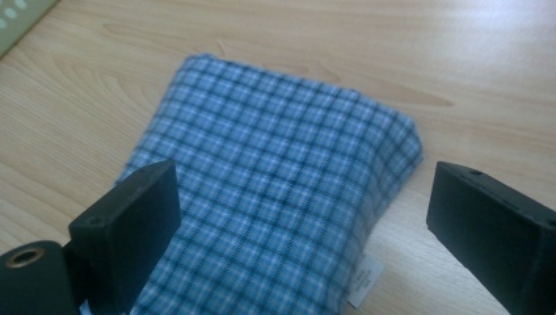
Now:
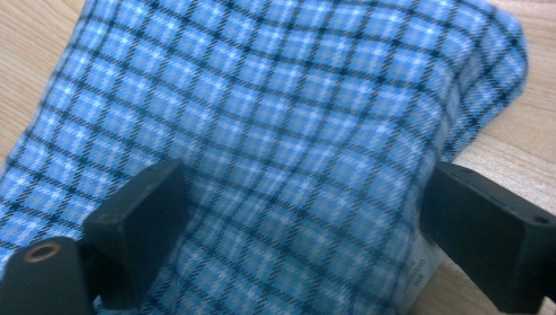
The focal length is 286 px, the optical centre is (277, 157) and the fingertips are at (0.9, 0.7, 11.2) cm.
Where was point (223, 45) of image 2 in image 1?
[240, 125]
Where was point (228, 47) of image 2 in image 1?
[243, 127]
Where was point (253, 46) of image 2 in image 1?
[258, 126]
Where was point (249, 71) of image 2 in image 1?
[255, 140]
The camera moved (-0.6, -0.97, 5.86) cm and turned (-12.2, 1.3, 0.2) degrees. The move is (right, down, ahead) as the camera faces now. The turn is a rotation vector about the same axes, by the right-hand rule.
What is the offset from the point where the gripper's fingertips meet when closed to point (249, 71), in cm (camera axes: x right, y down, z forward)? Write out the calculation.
Match in image 1: (255, 140)
Lens distortion: small
Without the rotation = (255, 140) rotated by (12.2, -1.3, -0.2) degrees = (247, 77)
Disparity in y = 77 - 71 = 6 px, too small to triangulate
Estimated depth ≈ 11.9 cm
Right of the camera = (x - centre x) * depth / focal length = (249 - 277) * 11.9 / 286 = -1.2 cm
Down from the camera = (y - centre y) * depth / focal length = (71 - 157) * 11.9 / 286 = -3.6 cm
From the fingertips = (right, down, depth) - fingertips = (-1.2, -3.6, 11.9) - (0.9, 0.7, 11.2) = (-2.1, -4.3, 0.7) cm
Between the fingers? no
